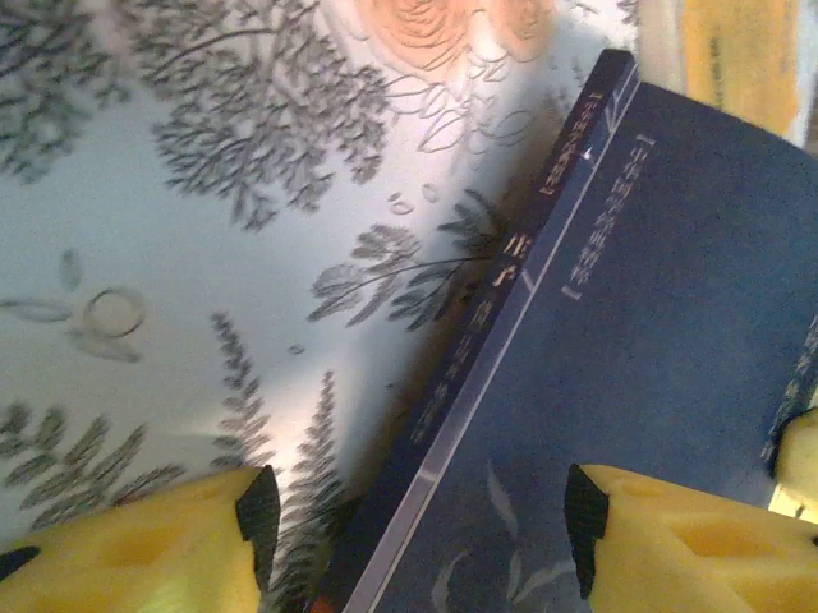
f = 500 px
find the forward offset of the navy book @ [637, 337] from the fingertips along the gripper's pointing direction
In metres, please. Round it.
About 0.03 metres.

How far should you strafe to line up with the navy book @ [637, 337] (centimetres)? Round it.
Right 5 centimetres.

